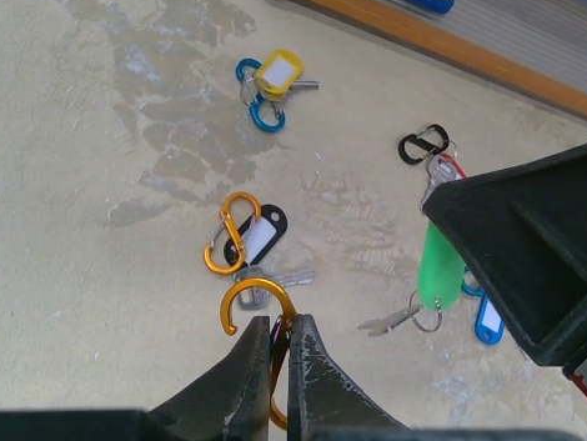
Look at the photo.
<question>Is it point [441, 213] or point [568, 357] that's farther from the camera?</question>
<answer>point [441, 213]</answer>
<question>Is it point [453, 297] or point [111, 342] that's farther from the camera?</question>
<answer>point [111, 342]</answer>
<question>Is it point [121, 164] or point [387, 54] that's farther from the camera?</question>
<answer>point [387, 54]</answer>
